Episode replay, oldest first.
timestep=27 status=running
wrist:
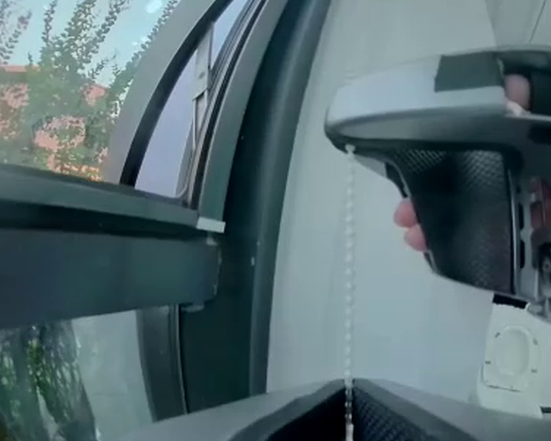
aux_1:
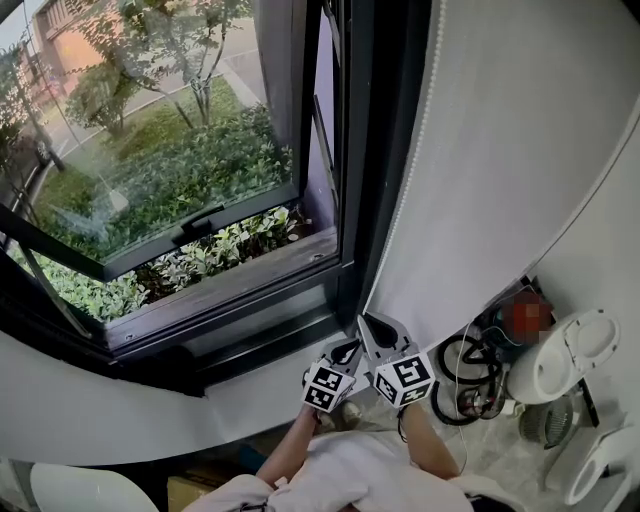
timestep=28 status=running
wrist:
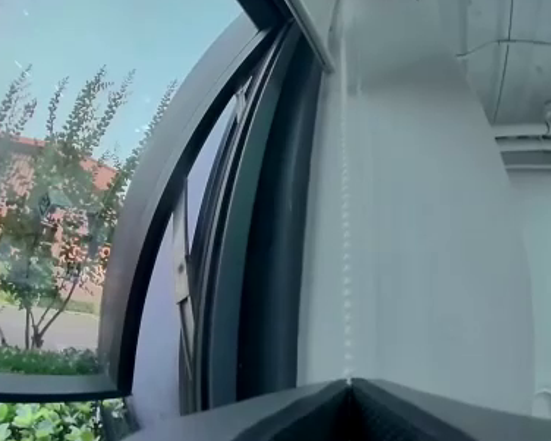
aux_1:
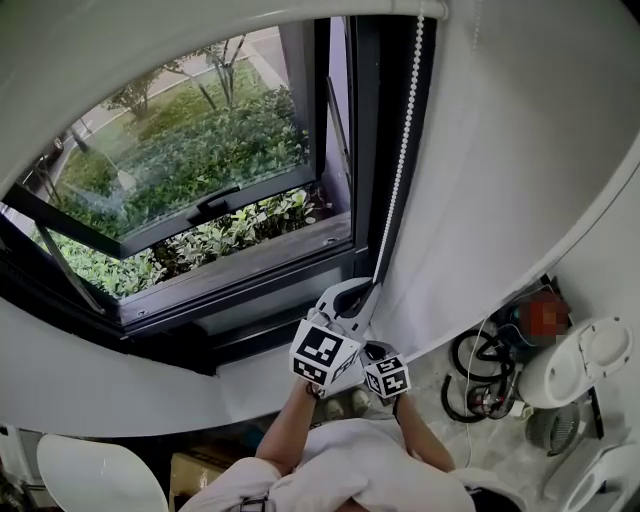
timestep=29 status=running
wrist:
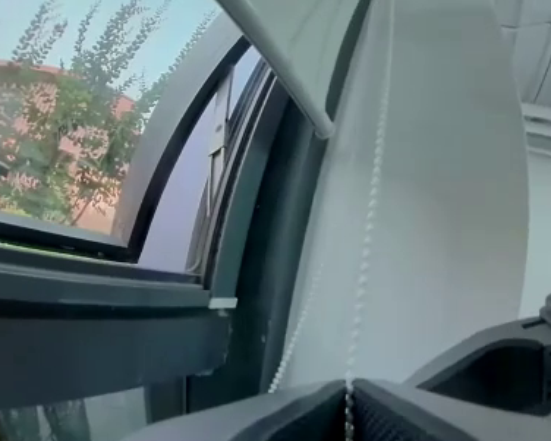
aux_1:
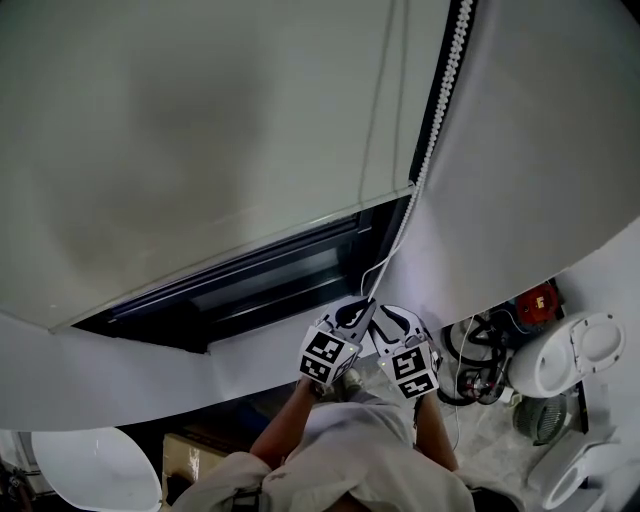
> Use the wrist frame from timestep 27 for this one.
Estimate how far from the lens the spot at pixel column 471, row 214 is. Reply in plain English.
Depth: 8.8 cm.
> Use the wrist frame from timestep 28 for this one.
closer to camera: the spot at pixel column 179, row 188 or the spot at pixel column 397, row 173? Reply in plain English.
The nearer one is the spot at pixel column 397, row 173.
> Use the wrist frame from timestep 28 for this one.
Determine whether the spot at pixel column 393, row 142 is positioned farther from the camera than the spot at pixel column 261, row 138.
no
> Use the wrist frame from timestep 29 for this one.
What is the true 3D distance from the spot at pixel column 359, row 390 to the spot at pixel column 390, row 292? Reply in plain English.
That's roughly 12.8 cm.
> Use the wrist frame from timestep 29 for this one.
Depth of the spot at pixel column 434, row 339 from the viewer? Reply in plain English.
Its depth is about 14.0 cm.
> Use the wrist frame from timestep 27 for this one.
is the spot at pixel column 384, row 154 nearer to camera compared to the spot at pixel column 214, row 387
yes
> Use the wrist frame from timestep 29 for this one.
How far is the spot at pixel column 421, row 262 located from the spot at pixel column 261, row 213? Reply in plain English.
Approximately 17.6 cm.
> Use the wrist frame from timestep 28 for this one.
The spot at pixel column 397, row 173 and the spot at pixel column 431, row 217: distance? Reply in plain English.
Best guess: 6.7 cm.
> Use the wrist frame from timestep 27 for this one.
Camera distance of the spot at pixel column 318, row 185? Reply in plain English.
Somewhere near 24.3 cm.
